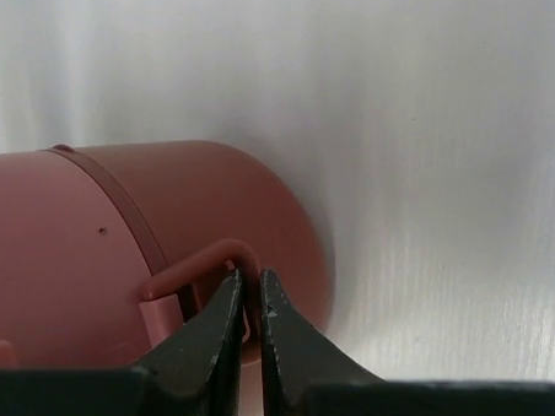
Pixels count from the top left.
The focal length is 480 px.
Q: the lunch box at (41,244) further than 7.6 cm from cam
Return a boolean.
A: true
Q: Is it point (144,7) or point (491,376) that's closer to the camera?
A: point (491,376)
Q: Which of point (71,46) and point (161,70) is at the greater distance from the camera?
A: point (71,46)
Q: Say the depth of point (160,65). Answer in cm. No need to be exact.
A: about 28 cm
Q: Guess how far point (311,162) is from the lens. Answer in cm. No need to be exact.
A: about 22 cm
Q: what depth is point (273,111) at
Answer in cm. No need to be exact.
A: about 23 cm
Q: Could you tell me how far apart point (144,7) and point (160,65) really are in cm? No need to be exact.
A: about 4 cm
